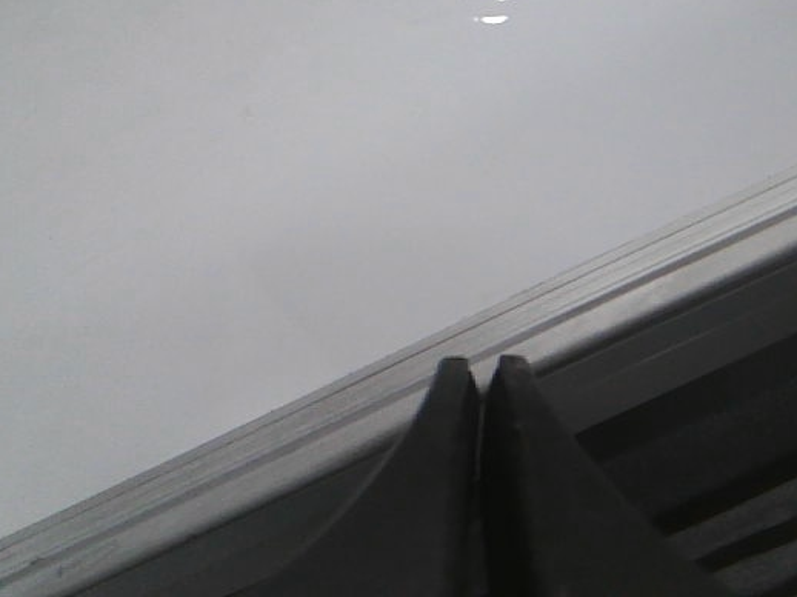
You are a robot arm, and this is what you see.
**Question:** Estimate how far from the lens the whiteboard located at (x=294, y=137) is. [inches] Roughly is fine. Answer in JSON.
**Answer:** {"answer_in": 9}

**Question:** Would the gripper have to move left or right to meet the whiteboard located at (x=294, y=137)? Answer in JSON.
**Answer:** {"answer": "left"}

